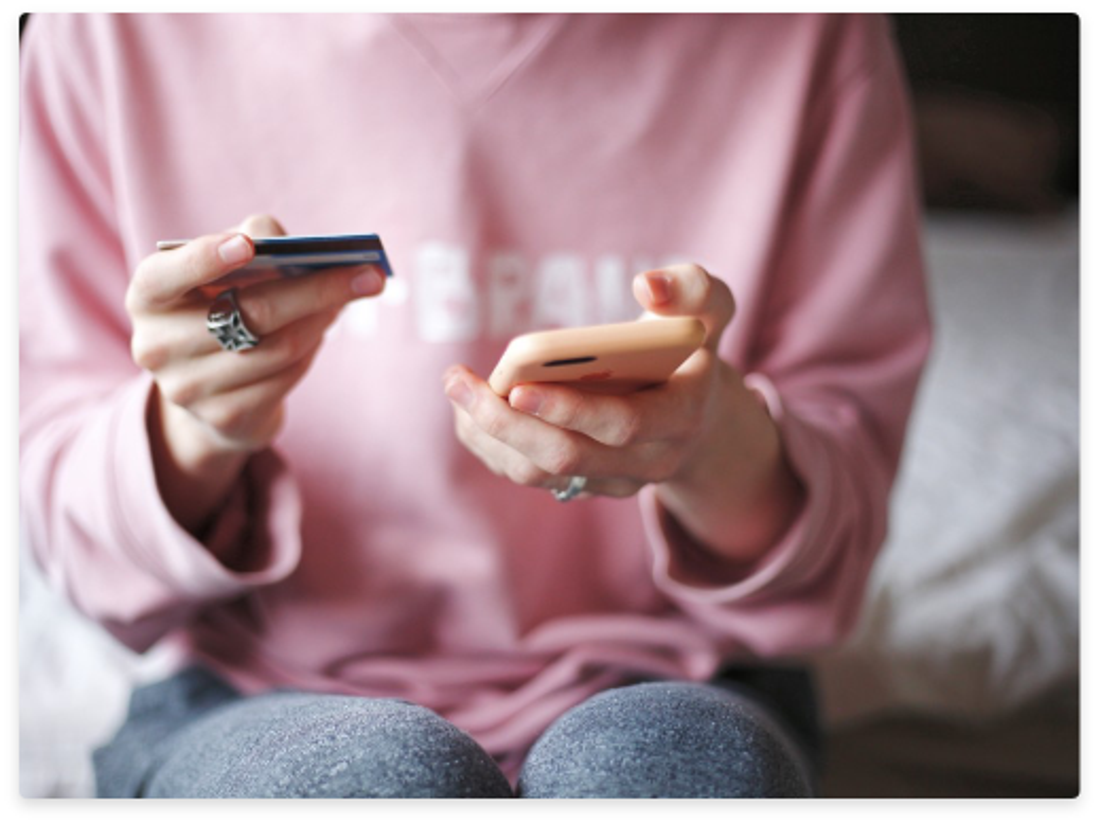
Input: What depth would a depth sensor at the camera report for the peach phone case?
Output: 52.9 centimeters.
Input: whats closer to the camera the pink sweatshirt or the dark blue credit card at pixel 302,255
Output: The dark blue credit card.
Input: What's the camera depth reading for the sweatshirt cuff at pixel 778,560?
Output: 65.3 centimeters.
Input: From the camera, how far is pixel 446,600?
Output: 69.1 centimeters.
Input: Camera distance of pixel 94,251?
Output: 68.4 centimeters.
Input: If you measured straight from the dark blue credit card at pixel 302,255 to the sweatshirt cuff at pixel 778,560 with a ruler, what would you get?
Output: 24.3 centimeters.
